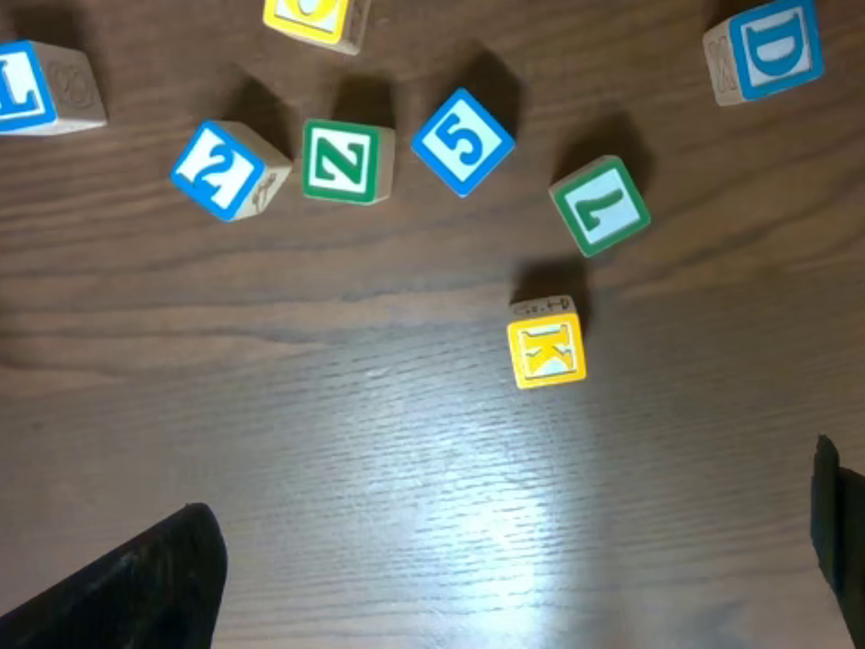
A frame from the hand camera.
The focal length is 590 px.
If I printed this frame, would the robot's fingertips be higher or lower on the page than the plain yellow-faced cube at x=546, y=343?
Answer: Lower.
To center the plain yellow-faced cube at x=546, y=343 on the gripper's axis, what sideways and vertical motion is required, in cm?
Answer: Right: 1.9 centimeters, down: 4.0 centimeters.
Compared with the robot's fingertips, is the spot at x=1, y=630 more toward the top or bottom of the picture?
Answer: Bottom.
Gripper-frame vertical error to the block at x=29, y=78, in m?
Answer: Up: 0.064 meters.
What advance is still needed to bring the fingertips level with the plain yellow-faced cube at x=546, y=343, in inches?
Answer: 5.9 inches.
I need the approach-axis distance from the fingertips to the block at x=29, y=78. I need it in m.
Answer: 0.168 meters.
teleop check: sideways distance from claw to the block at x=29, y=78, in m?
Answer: Left: 0.181 meters.
